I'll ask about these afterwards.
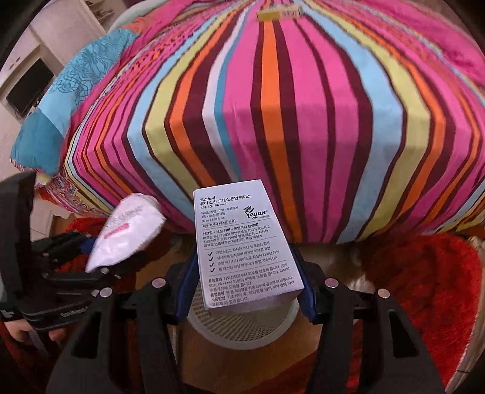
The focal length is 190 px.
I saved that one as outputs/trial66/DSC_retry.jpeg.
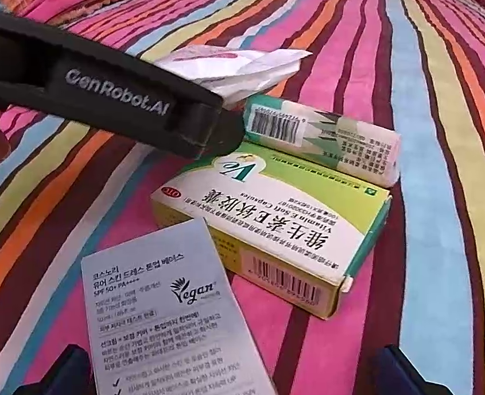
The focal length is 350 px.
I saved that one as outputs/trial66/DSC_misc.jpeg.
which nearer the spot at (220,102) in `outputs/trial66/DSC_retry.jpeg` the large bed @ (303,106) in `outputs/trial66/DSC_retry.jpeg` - The large bed @ (303,106) in `outputs/trial66/DSC_retry.jpeg`.
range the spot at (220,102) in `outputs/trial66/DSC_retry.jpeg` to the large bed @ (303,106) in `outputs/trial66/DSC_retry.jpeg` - 8 cm.
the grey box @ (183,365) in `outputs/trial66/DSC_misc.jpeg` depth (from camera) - 8 cm.
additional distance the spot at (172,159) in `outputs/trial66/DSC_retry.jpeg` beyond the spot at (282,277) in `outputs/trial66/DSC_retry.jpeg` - 12 cm.
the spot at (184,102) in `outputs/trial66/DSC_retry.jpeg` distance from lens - 17 cm.
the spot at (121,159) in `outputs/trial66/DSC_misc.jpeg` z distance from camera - 20 cm.
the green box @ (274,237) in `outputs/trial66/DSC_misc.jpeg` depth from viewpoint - 12 cm.
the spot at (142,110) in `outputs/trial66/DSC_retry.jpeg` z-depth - 19 cm.
